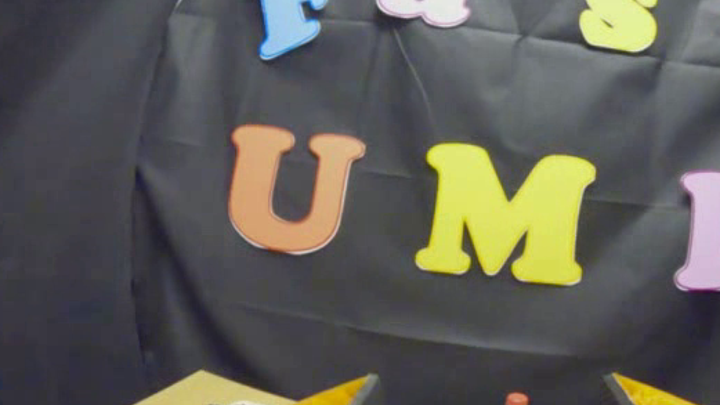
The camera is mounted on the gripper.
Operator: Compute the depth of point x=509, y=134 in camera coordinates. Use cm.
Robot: around 91 centimetres
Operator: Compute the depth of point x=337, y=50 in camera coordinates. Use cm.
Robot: around 104 centimetres
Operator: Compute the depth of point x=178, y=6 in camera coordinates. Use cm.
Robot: around 112 centimetres
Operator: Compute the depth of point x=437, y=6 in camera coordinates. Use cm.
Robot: around 96 centimetres
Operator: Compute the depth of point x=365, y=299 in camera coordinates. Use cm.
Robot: around 98 centimetres
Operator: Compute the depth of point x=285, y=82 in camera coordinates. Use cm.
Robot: around 108 centimetres
